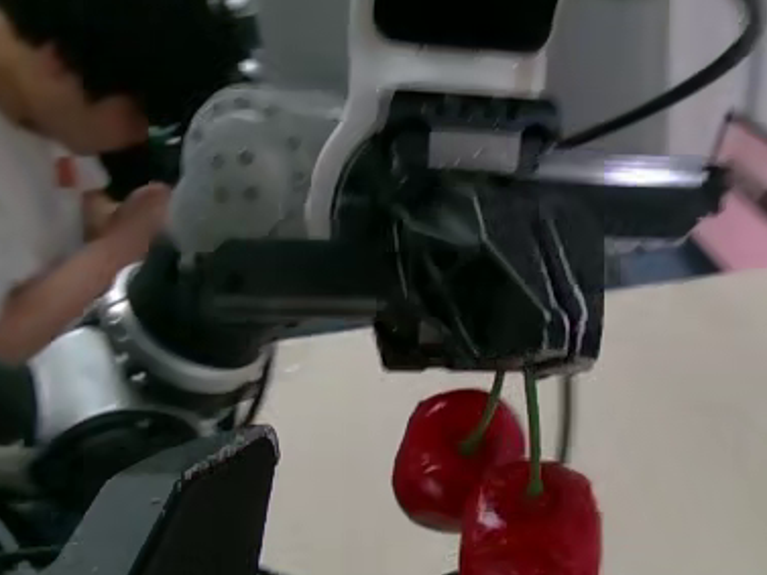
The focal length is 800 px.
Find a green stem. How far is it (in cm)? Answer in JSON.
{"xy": [470, 441], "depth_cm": 13.5}
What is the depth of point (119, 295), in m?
0.316
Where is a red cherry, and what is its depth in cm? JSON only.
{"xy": [529, 549], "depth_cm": 11.4}
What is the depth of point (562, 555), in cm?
11.4
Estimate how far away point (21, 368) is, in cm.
32.2
